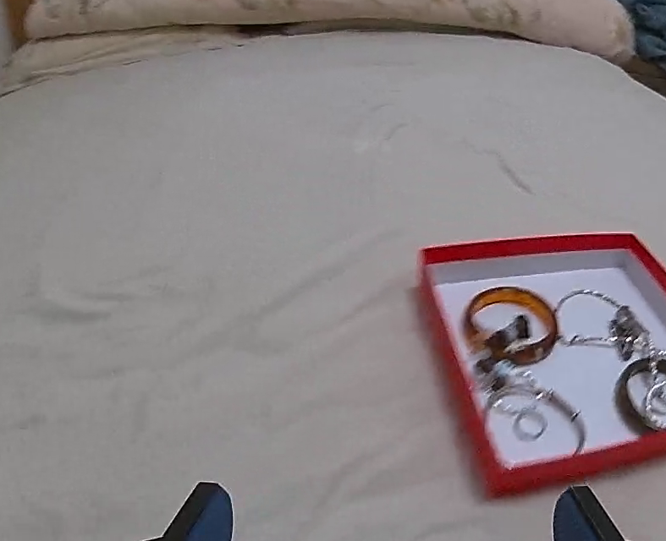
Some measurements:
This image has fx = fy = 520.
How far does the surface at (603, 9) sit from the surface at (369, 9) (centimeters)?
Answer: approximately 64.8cm
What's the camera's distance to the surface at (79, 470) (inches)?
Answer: approximately 12.1in
